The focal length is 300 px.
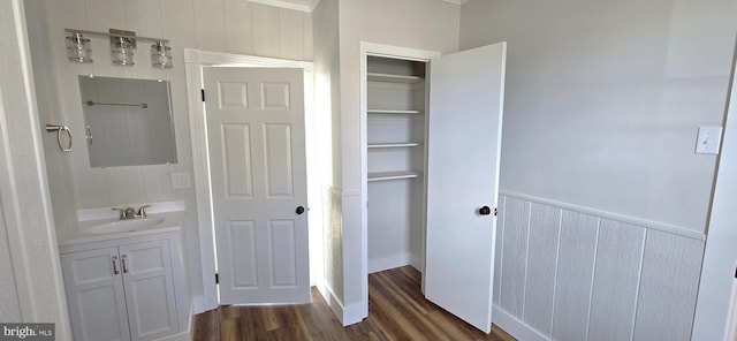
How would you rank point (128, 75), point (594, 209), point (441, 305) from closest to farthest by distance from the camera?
1. point (594, 209)
2. point (128, 75)
3. point (441, 305)

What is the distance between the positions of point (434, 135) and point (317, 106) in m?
1.00

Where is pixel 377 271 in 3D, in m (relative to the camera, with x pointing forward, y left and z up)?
(3.17, -0.09, -1.06)

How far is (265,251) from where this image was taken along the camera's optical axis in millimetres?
2479

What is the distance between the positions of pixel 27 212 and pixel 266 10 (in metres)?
2.11

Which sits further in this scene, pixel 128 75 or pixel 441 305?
pixel 441 305

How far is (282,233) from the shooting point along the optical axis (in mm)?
2473

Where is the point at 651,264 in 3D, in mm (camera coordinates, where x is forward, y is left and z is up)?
(1478, -1381, -458)

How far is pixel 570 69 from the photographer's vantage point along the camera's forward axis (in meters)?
1.73

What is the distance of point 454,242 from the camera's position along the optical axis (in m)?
2.30

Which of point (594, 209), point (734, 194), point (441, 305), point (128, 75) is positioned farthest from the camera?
point (441, 305)

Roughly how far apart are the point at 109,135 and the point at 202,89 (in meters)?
0.67

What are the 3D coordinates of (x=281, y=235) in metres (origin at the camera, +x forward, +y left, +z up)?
(2.47, 0.71, -0.53)

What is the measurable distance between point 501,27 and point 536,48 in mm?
338

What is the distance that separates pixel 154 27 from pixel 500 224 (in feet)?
9.16

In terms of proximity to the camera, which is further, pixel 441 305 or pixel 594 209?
pixel 441 305

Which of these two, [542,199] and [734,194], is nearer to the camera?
[734,194]

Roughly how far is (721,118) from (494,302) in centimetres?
170

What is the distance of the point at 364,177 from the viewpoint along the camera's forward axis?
225 centimetres

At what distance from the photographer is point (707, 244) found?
1.30m

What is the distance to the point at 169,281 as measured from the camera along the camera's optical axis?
1936 millimetres

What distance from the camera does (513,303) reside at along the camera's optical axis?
217cm

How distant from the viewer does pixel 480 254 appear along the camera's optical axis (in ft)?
6.96
